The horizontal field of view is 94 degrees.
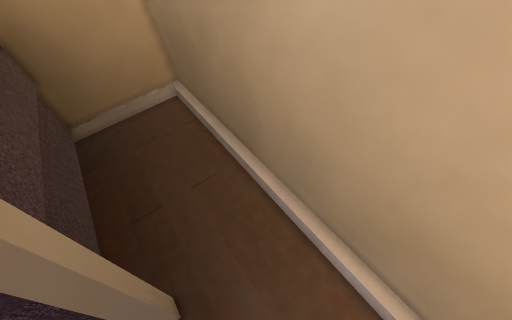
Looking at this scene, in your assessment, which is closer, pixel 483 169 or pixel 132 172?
pixel 483 169

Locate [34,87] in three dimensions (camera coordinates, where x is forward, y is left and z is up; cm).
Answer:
(113.4, 105.2, 34.4)

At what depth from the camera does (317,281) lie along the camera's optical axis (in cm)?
76.8

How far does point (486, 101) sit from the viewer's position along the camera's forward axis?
0.880 ft

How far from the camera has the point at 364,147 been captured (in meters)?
0.464

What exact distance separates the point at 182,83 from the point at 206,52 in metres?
0.677

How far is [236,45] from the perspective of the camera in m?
0.679

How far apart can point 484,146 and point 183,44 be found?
1.117m

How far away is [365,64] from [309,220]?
57.6 centimetres

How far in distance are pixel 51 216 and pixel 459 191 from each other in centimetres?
99.3

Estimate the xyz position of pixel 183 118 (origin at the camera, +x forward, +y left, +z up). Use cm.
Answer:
(142.8, 43.4, 24.8)

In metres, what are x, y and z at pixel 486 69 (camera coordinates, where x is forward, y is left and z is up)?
(0.254, -0.245, 0.096)

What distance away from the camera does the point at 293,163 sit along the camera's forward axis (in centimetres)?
76.5

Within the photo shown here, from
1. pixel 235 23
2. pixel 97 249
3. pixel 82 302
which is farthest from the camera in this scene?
pixel 97 249

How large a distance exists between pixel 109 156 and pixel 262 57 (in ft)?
3.560

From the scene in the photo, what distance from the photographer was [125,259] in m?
0.895

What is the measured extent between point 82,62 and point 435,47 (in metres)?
1.509

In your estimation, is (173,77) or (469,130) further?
(173,77)

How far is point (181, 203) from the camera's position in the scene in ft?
3.378

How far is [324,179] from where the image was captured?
0.654 metres

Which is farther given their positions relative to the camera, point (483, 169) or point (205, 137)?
point (205, 137)

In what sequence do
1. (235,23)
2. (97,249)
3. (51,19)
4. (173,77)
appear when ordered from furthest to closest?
(173,77), (51,19), (97,249), (235,23)

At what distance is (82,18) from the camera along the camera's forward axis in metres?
1.139
